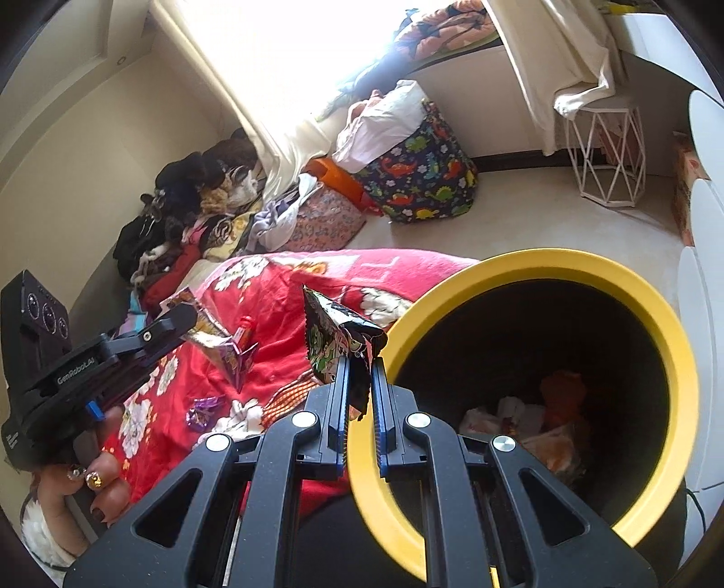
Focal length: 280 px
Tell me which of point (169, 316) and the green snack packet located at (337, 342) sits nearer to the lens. The nearer one is the green snack packet located at (337, 342).
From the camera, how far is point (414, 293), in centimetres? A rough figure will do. I'd say 32 centimetres.
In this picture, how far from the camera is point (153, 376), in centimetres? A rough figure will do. Maybe 57 centimetres.
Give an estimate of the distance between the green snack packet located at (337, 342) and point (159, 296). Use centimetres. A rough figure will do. approx 167 centimetres
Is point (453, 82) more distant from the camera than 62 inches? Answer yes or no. no
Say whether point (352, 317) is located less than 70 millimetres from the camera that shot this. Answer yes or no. no
